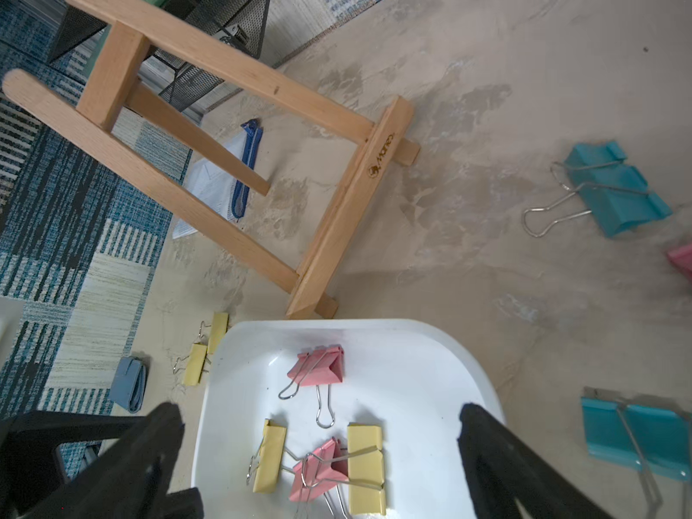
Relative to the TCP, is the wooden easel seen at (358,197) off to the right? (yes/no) yes
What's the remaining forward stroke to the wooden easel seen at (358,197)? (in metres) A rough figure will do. 0.17 metres
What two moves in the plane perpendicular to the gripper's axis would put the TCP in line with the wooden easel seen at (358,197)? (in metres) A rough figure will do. 0.03 metres to the right, 0.02 metres up
